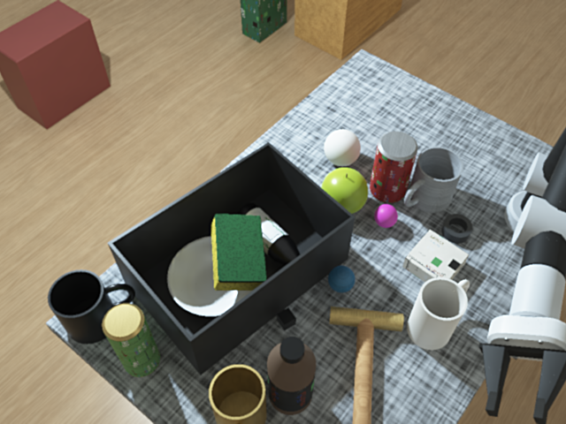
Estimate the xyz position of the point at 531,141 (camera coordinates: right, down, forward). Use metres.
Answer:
(0.484, -0.137, 1.136)

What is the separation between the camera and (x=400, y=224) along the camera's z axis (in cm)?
102.0

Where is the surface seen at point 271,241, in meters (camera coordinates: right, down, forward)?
(-0.017, 0.047, 0.944)

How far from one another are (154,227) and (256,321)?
20.9cm

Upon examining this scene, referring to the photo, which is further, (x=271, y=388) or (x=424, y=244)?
(x=424, y=244)

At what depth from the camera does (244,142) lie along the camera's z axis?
2.203m

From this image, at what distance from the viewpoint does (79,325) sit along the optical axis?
2.758 feet

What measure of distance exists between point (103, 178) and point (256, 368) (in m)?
1.408

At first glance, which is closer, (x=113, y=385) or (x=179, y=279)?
(x=113, y=385)

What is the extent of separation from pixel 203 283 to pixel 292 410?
9.75 inches

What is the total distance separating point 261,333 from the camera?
0.901 m

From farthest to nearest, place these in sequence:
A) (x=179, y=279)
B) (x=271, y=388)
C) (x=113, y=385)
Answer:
(x=179, y=279), (x=113, y=385), (x=271, y=388)

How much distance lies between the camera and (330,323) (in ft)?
2.951

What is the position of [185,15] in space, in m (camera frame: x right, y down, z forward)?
(-0.433, -0.873, 2.650)

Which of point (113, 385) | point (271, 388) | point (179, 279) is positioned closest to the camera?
point (271, 388)

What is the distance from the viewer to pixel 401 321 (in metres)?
0.884

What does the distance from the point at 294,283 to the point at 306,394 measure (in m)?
0.170

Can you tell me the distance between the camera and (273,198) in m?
1.049

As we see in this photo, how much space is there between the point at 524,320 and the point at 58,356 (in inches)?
57.11

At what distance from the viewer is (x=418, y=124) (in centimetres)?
116.2

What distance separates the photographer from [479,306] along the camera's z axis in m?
0.928

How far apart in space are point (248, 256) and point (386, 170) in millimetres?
276
